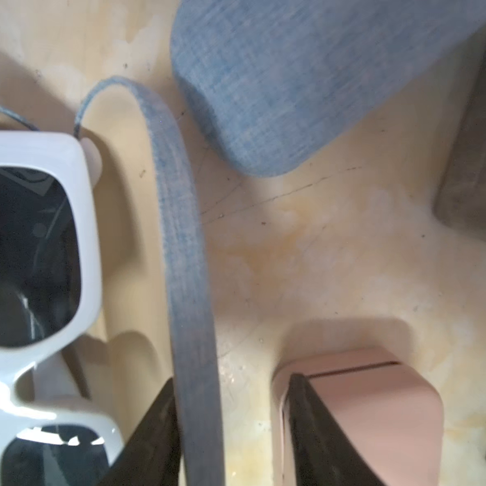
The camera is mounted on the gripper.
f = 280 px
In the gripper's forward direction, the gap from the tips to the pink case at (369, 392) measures 1.4cm.
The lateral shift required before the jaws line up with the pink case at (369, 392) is 5.6cm right.
